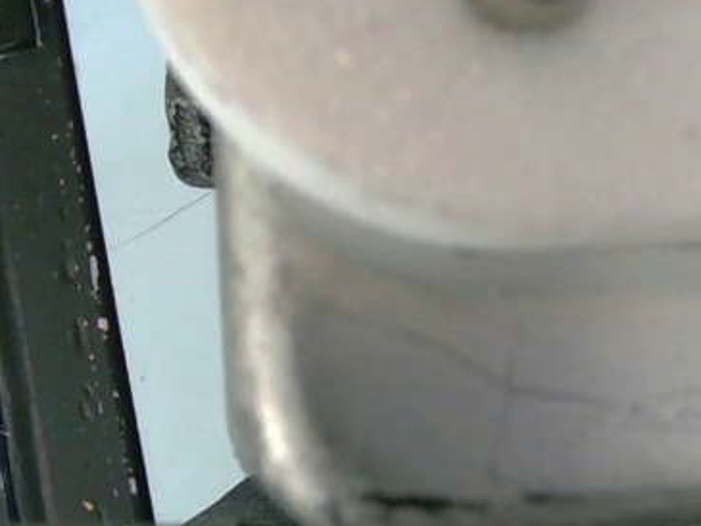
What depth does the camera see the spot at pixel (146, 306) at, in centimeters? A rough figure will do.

The range from the camera to the spot at pixel (146, 306) is 39 centimeters.

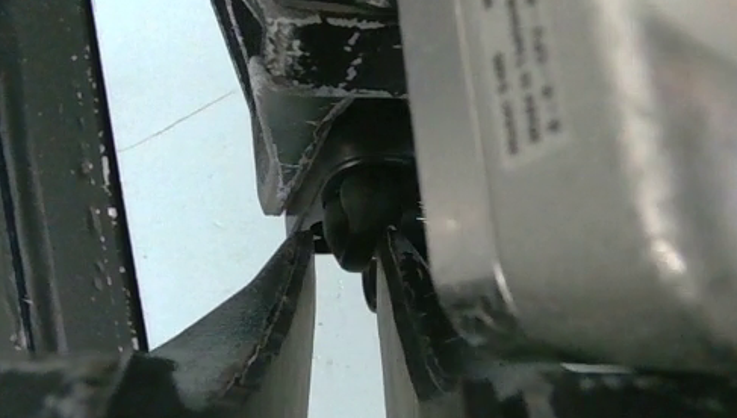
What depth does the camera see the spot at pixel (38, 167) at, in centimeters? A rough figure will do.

The range from the camera to the spot at pixel (38, 167) is 36 centimeters.

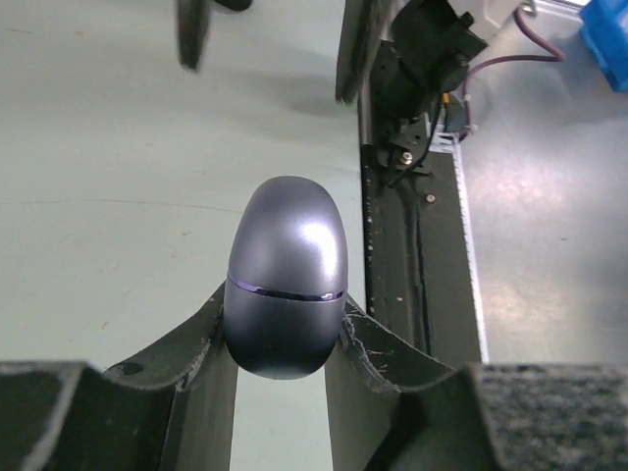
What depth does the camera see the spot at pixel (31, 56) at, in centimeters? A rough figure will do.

The range from the camera to the spot at pixel (31, 56) is 43 centimeters.

